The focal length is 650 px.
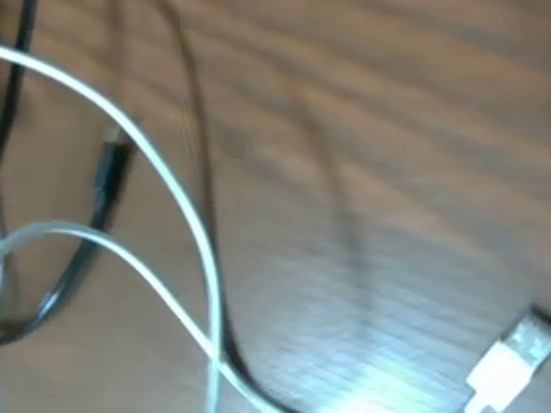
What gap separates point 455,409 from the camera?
19.1cm

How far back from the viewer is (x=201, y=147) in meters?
0.231

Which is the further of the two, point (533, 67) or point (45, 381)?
point (45, 381)

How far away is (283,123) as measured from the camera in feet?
0.711

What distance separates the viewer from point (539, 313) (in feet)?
0.590

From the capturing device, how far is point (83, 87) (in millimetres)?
249

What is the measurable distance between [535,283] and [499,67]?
62 millimetres

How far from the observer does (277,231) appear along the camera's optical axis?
0.218 m

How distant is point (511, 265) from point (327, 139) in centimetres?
6.9

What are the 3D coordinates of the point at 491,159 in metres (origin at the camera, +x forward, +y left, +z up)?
(0.186, -0.062, 0.013)

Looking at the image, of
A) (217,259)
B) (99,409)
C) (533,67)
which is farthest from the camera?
(99,409)

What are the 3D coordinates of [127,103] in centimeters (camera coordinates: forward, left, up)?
(24.6, 5.4, 3.8)

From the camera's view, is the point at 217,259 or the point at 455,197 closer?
the point at 455,197

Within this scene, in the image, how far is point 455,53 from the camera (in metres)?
0.191

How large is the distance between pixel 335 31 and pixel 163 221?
0.091 m

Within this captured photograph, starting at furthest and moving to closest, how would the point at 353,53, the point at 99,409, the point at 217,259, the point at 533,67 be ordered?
the point at 99,409, the point at 217,259, the point at 353,53, the point at 533,67

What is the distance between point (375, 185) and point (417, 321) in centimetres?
4.4

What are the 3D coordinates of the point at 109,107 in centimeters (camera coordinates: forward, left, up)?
(24.4, 6.0, 3.6)

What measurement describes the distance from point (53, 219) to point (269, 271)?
9.9 cm

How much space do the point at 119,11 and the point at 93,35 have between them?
1.5 centimetres

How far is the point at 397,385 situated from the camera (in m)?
0.199

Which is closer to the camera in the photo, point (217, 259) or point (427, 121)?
point (427, 121)

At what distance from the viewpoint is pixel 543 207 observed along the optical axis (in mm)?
180
